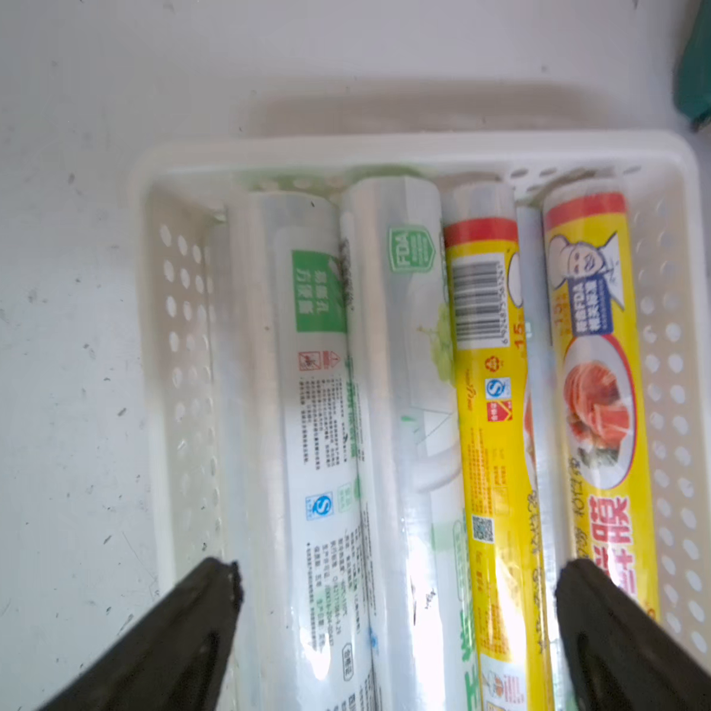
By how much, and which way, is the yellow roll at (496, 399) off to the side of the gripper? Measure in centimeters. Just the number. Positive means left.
-4.6
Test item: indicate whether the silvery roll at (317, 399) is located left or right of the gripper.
left
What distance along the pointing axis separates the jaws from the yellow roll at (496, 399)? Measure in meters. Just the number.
0.095
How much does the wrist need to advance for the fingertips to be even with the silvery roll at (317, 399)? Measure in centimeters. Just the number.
7.3
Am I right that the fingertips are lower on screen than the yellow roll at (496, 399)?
yes
